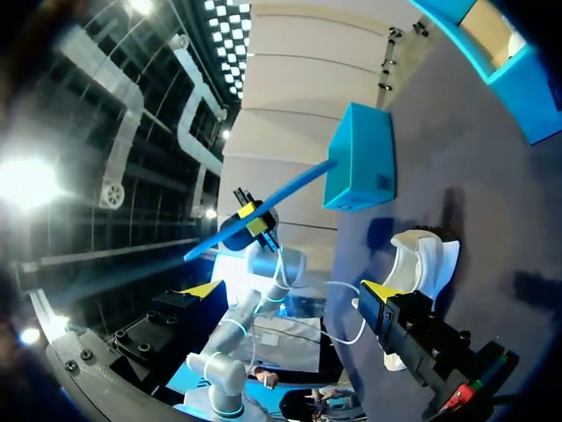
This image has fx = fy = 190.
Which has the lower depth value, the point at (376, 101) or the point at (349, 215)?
the point at (349, 215)
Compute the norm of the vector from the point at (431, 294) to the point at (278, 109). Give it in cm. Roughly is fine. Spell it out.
two hundred forty-four centimetres
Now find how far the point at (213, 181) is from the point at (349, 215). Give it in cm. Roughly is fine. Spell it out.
six hundred forty-one centimetres
